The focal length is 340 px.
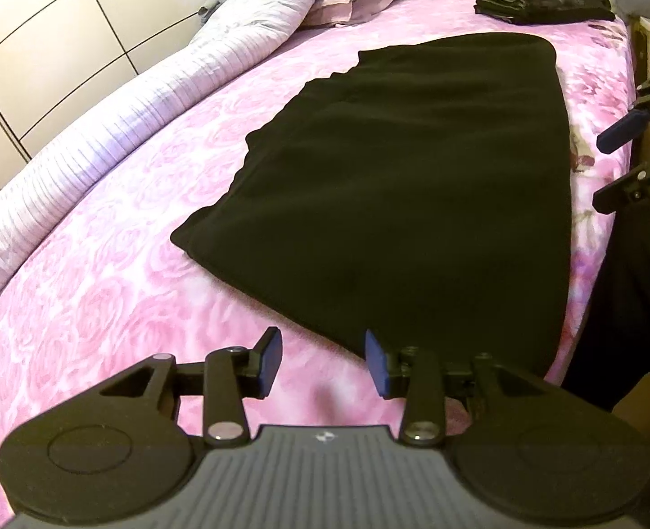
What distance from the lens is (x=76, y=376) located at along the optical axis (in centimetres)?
26.5

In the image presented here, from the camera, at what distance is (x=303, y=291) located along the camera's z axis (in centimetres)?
21.7

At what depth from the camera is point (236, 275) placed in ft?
0.802

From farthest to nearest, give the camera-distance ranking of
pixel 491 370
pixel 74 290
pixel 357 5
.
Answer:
pixel 357 5 > pixel 74 290 > pixel 491 370

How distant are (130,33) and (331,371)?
7.475 ft

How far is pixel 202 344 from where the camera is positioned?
238 mm

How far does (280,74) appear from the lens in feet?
2.165

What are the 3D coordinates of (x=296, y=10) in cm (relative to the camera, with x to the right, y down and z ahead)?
(-8.3, -73.7, 77.9)

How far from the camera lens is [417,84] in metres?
0.339

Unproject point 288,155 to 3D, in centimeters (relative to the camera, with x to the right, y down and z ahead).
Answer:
(-3.6, -10.8, 32.1)

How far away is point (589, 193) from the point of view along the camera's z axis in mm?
210

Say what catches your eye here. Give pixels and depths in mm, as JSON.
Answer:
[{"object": "black garment", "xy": [399, 182], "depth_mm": 247}]

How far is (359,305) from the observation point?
196 millimetres

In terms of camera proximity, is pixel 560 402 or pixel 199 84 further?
pixel 199 84

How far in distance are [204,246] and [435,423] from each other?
9.98 inches

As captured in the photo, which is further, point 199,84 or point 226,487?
point 199,84

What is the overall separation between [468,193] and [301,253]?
126mm

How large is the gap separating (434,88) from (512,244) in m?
0.232
